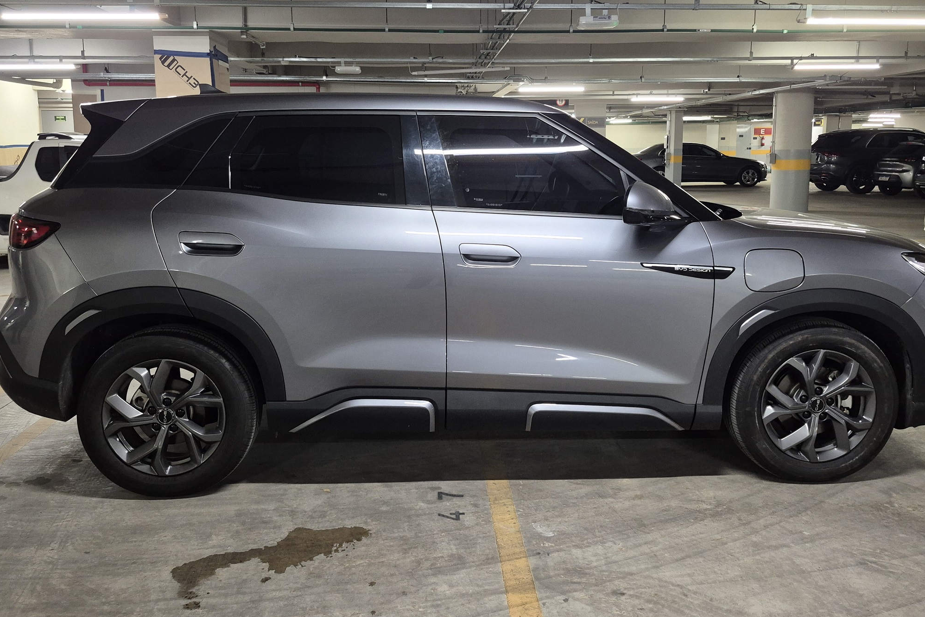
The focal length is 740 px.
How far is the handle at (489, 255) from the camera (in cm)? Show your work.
Edges: (460, 253), (520, 255)
Actual size: about 23.5 cm
Apparent size = sqrt((520 - 460)^2 + (255 - 253)^2) = 60 px
Distance = focal length * actual size / apparent size = 740 * 23.5 / 60 = 289.8 cm
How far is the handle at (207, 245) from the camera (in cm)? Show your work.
Edges: (179, 241), (243, 244)
Actual size: about 24.6 cm
Apparent size = sqrt((243 - 179)^2 + (244 - 241)^2) = 64 px
Distance = focal length * actual size / apparent size = 740 * 24.6 / 64 = 284.4 cm
